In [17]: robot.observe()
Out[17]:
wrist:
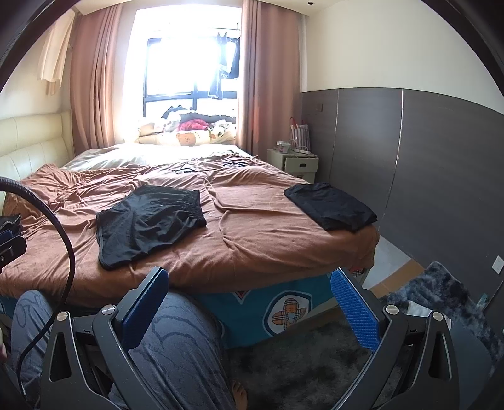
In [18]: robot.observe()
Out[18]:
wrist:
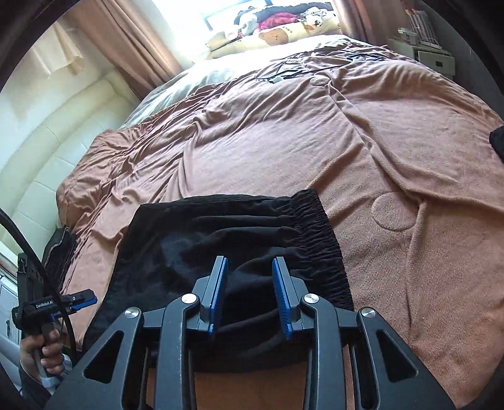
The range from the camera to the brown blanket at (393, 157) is 19 centimetres.
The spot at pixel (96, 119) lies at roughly 110 centimetres from the camera.
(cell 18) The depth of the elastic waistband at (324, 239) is 15 centimetres.
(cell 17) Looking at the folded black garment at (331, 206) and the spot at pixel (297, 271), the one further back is the folded black garment at (331, 206).
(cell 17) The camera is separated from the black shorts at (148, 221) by 50 centimetres.
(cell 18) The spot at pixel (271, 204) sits 19 centimetres from the camera.
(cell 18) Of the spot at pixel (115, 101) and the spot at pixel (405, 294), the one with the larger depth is the spot at pixel (115, 101).
